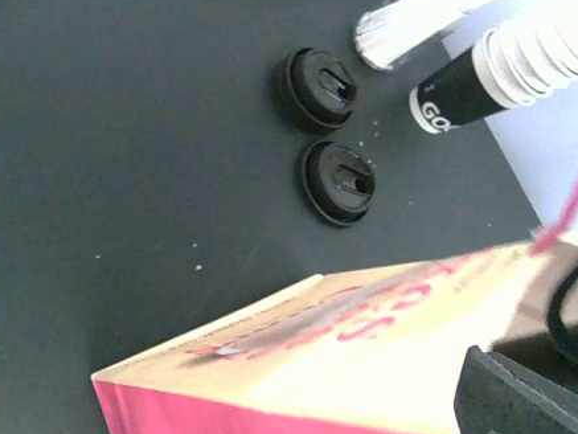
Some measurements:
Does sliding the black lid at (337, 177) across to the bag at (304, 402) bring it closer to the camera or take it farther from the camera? Closer
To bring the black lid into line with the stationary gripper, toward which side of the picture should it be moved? Left
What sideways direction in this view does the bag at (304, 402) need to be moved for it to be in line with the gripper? Left
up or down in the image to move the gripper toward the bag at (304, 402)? Down
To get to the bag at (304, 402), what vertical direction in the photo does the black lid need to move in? Down
